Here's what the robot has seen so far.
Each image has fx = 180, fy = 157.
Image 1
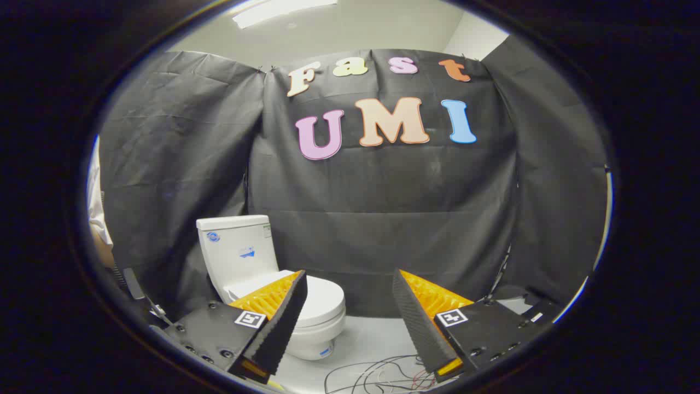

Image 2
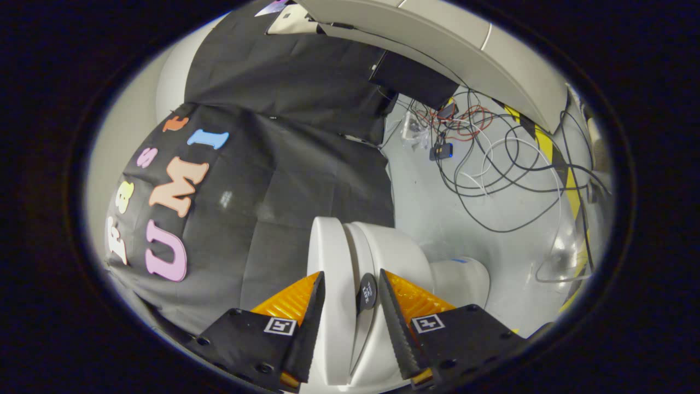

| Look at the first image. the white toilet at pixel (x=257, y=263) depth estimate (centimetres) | 66.6 |
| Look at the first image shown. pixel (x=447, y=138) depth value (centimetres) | 72.2 |
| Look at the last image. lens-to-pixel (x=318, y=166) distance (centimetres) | 92.4 |
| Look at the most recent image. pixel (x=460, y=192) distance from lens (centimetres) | 46.6 |
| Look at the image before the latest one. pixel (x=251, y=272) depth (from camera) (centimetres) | 62.5 |
